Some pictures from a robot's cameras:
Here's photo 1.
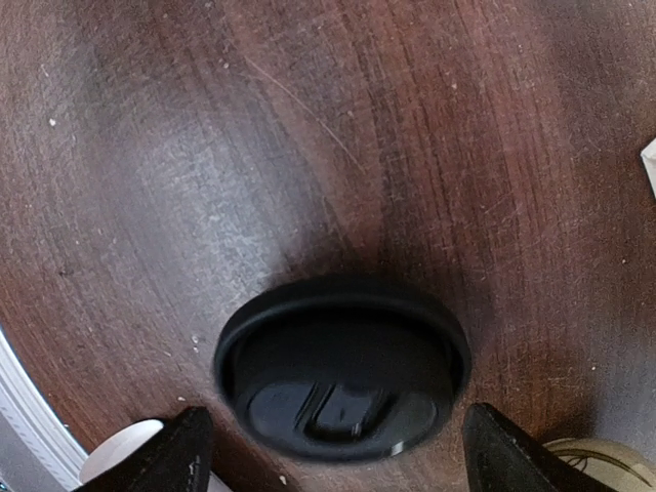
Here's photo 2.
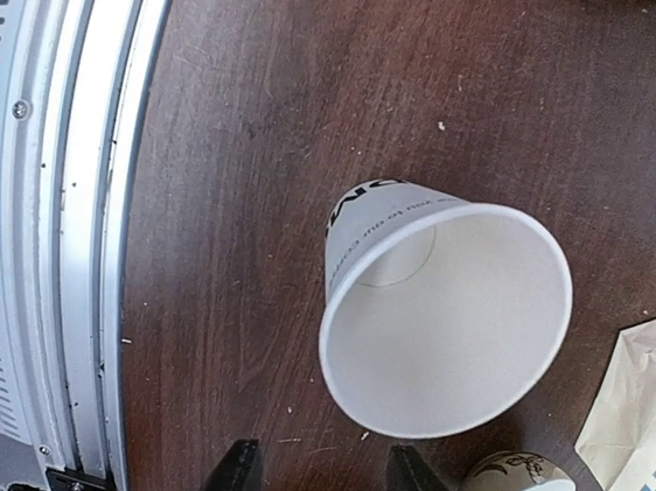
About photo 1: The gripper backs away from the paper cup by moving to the right.
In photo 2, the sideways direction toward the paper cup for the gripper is right.
